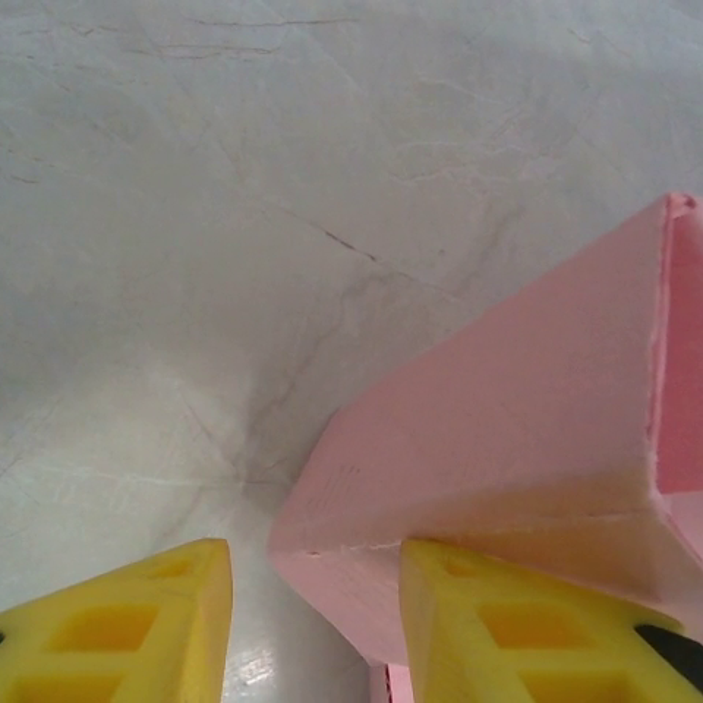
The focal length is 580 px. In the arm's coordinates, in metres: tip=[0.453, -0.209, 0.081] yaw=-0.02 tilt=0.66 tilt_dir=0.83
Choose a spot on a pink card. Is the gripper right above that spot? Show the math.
Pink card: at (551, 440)
Going straight down, the gripper lands at: (209, 500)
Gap right in the image ≈ 0.014 m
Gap up in the image ≈ 0.024 m
Image right, in the arm's axes = (cos(yaw), sin(yaw)) = (cos(-0.02), sin(-0.02)) = (1.000, -0.020)
Image up, in the arm's axes = (-sin(yaw), cos(yaw)) = (0.020, 1.000)
Move = gap right × image right + gap up × image up = 0.014 × (1.000, -0.020) + 0.024 × (0.020, 1.000) = (0.014, 0.024) m
New position = tip + move = (0.453, -0.209) + (0.014, 0.024) = (0.467, -0.185) m
Distance to move = √(0.014² + 0.024²) = 0.028 m
Lined up (within 0.02 m)? 0.028 ≥ 0.02, so no
